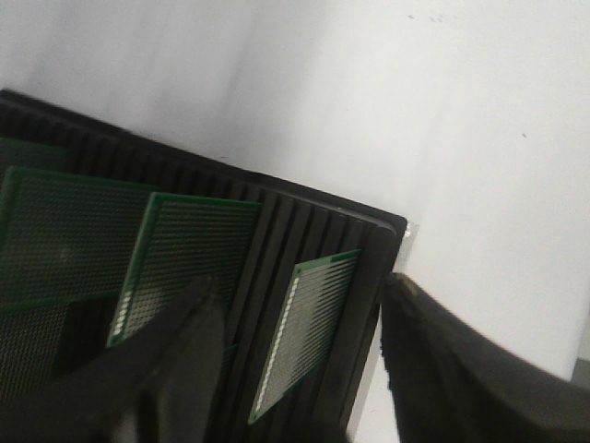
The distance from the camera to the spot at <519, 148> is 10.0 inches.
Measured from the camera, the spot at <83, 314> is 9.8 inches away.
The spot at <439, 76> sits 10.3 inches from the camera.
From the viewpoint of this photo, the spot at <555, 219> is 9.8 inches away.
